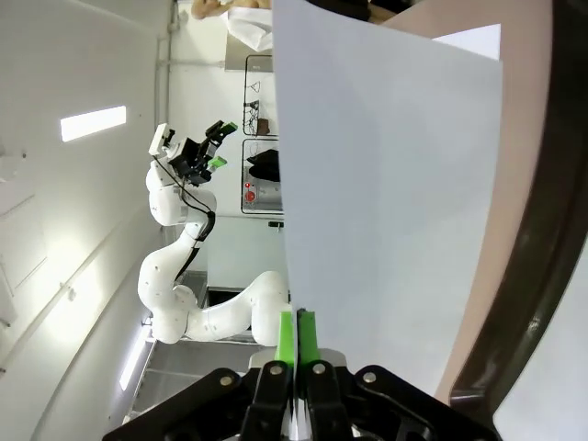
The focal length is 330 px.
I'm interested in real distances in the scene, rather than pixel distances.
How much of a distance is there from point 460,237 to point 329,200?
93 mm

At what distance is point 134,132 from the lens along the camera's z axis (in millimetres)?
3367

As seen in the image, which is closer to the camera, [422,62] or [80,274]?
[422,62]

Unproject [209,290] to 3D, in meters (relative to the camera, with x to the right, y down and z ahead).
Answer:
(-1.411, 0.979, 5.293)

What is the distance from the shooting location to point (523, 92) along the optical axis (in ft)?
0.72

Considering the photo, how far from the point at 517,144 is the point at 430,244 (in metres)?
0.16

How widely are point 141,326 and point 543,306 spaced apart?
4.06 meters

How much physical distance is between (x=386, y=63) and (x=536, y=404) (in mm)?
253

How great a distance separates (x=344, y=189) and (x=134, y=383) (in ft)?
12.91

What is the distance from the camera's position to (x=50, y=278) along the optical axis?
1933 millimetres

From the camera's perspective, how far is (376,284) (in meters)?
0.17

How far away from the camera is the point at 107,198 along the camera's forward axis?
113.16 inches

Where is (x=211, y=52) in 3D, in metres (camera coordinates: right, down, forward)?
(-1.132, -2.409, 3.942)

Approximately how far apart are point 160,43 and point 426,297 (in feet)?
15.10

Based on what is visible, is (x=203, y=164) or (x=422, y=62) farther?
(x=203, y=164)

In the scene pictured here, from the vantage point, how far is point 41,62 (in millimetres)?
1556

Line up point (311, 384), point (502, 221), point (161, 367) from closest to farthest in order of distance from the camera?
point (311, 384), point (502, 221), point (161, 367)

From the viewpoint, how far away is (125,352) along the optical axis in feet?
10.04

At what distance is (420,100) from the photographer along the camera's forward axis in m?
0.14

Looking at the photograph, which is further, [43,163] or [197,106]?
[197,106]

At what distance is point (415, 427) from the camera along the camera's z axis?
0.08m

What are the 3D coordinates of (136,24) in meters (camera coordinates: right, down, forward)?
(-1.721, -2.237, 2.801)

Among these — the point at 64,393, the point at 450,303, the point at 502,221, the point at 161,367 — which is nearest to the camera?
the point at 450,303
